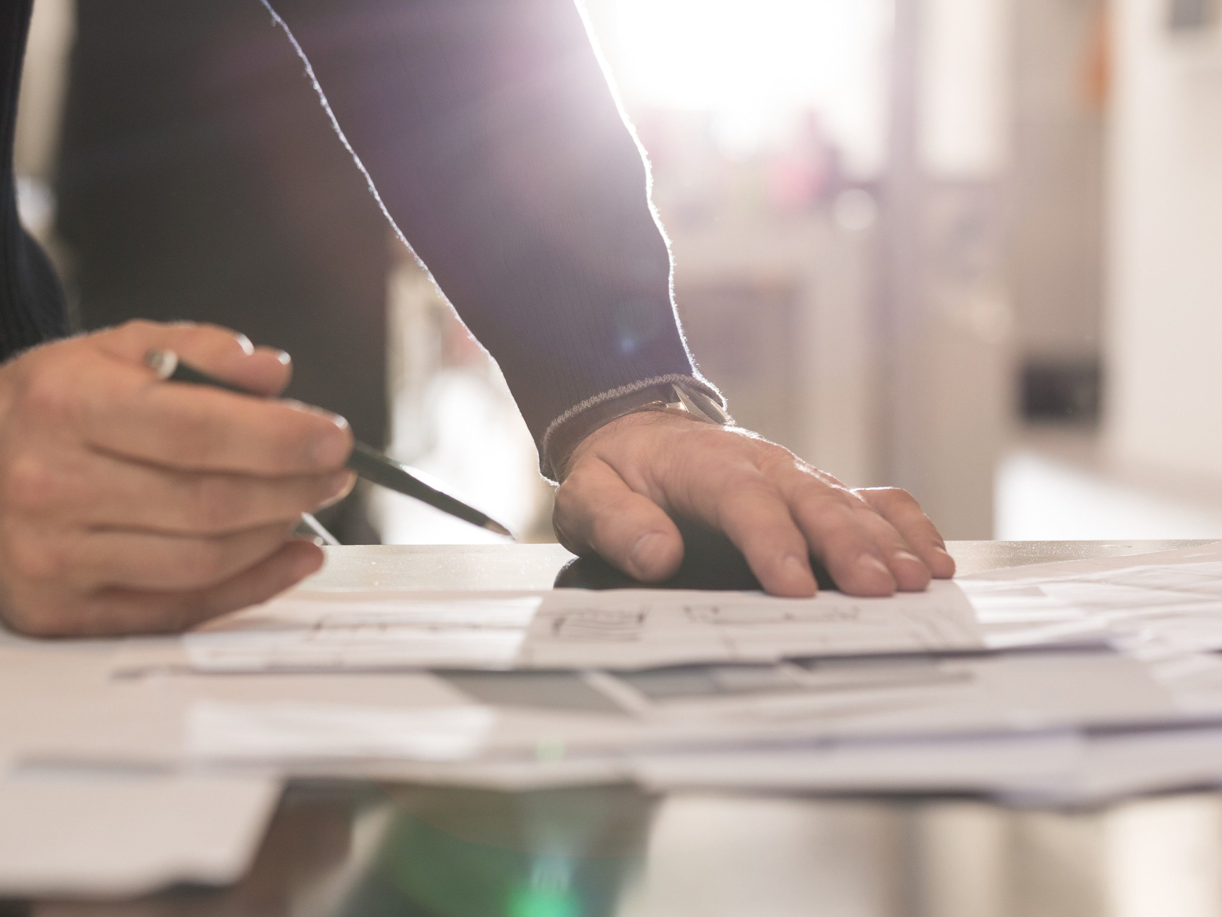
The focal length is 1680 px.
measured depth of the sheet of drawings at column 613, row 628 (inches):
19
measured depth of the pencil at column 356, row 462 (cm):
51
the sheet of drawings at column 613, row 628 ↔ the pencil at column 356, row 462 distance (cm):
9
